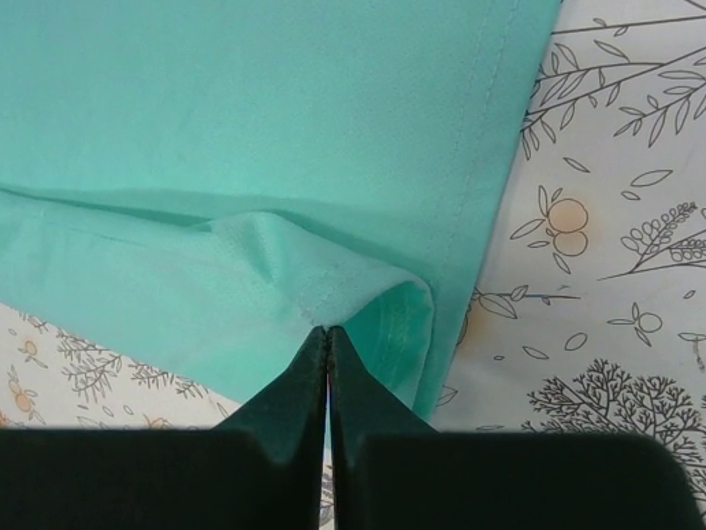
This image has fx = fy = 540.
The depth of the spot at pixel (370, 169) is 6.7 inches.
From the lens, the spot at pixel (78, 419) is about 10.9 inches away.
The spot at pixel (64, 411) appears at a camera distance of 11.0 inches.
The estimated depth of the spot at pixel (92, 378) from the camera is 10.3 inches.
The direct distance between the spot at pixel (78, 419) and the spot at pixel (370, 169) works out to 8.5 inches.
